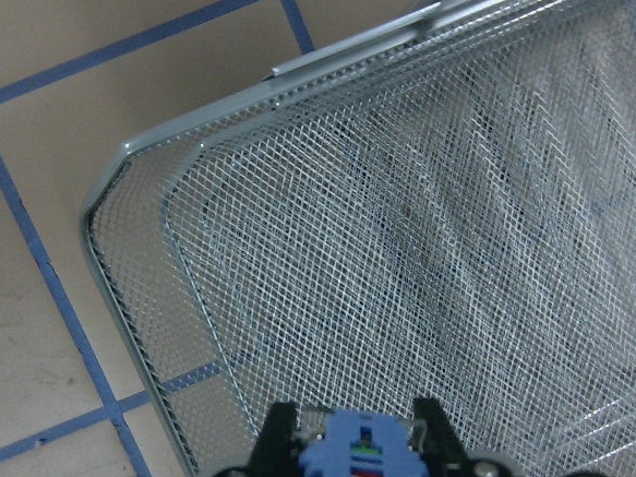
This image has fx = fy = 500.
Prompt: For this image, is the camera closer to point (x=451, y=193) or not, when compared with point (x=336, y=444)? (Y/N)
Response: N.

